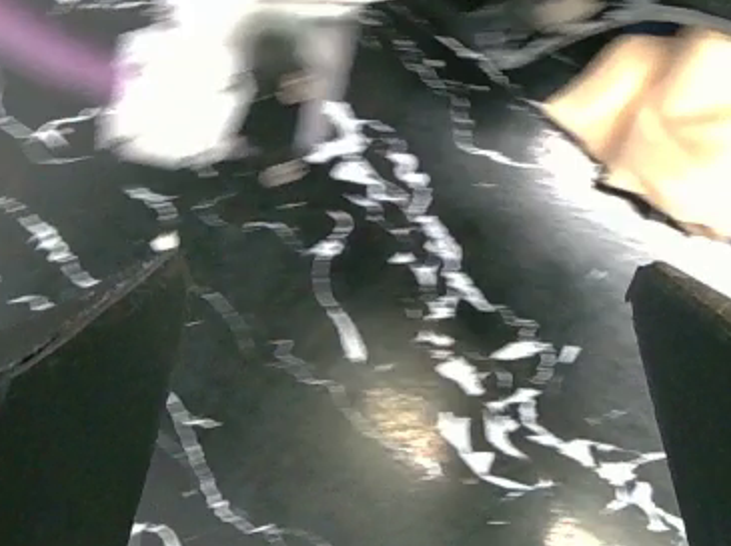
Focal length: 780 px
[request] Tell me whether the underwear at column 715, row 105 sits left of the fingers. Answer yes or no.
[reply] No
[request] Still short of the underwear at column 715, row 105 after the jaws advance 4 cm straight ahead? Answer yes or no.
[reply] Yes
